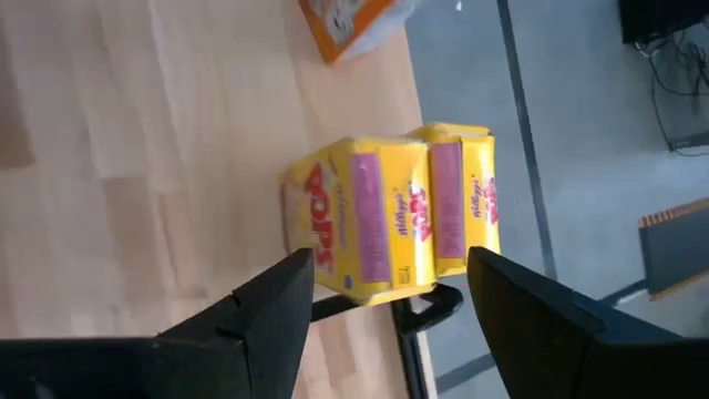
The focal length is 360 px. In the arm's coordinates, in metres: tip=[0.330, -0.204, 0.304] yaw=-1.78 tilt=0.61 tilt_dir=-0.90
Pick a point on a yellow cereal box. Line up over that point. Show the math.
Yellow cereal box: pixel (356, 194)
Going straight down, the gripper lands at: (282, 245)
Gap right in the image: about 0.005 m
Gap up in the image: about 0.025 m
Image right, in the arm's axes = (cos(yaw), sin(yaw)) = (cos(-1.78), sin(-1.78)) = (-0.208, -0.978)
Image up, in the arm's axes = (-sin(yaw), cos(yaw)) = (0.978, -0.208)
Move = gap right * image right + gap up * image up = 0.005 * (-0.208, -0.978) + 0.025 * (0.978, -0.208) = (0.023, -0.010) m
New position = tip + move = (0.330, -0.204) + (0.023, -0.010) = (0.353, -0.214) m
Distance to move = sqrt(0.023^2 + (-0.010)^2) = 0.025 m
Already lined up (within 0.02 m)? 0.025 >= 0.02, so no
